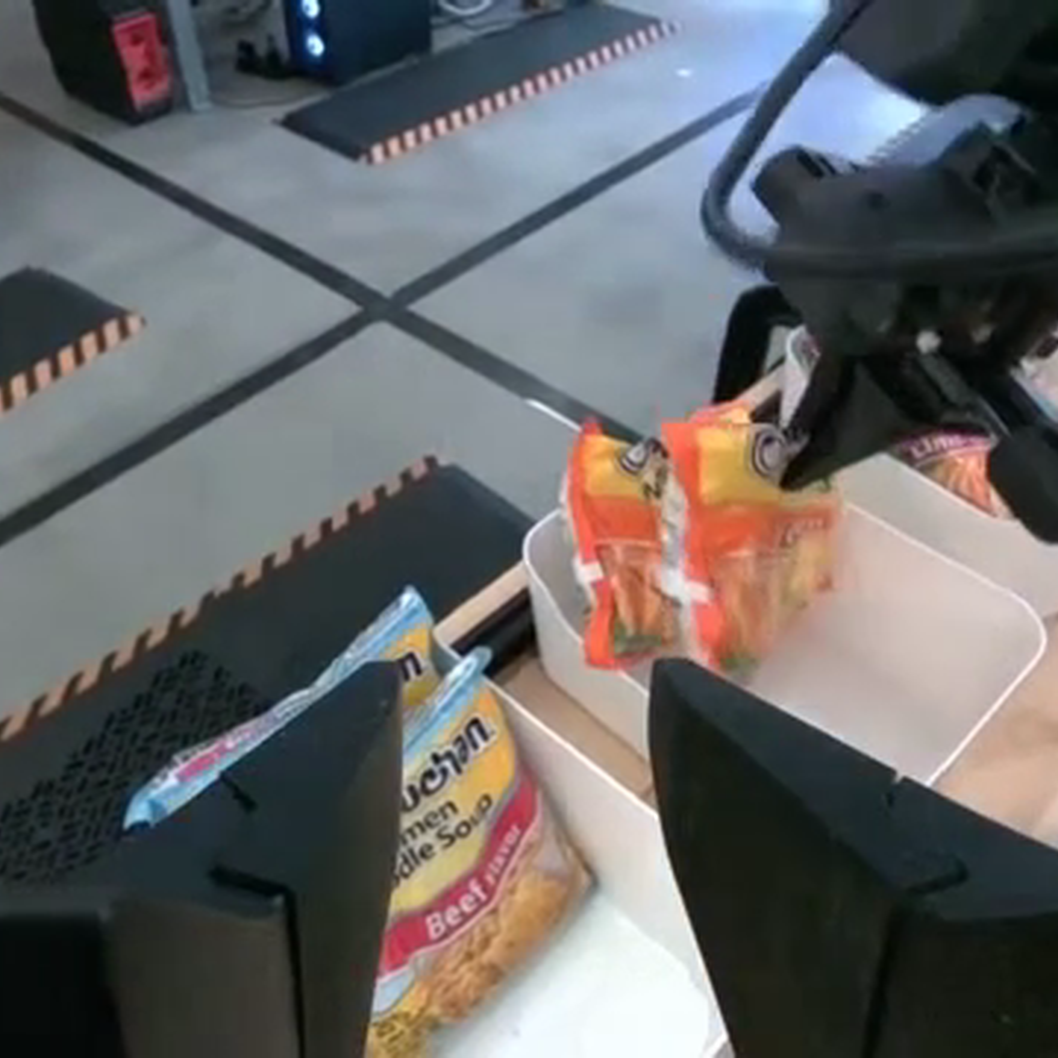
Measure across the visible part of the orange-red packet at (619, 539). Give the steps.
True span ≈ 10.2 cm
Opposite edges: (612, 440), (629, 663)
Span in the image = √((629 - 612)² + (663 - 440)²) = 224 px
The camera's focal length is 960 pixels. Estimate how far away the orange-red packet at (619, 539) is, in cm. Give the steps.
Depth = focal length × true span / span in the image = 960 × 10.2 / 224 = 43.7 cm
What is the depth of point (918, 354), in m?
0.320
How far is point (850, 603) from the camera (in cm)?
47.6
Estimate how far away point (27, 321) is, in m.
2.359
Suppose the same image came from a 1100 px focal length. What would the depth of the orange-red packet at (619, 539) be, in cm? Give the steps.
Depth = focal length × true span / span in the image = 1100 × 10.2 / 224 = 50.1 cm
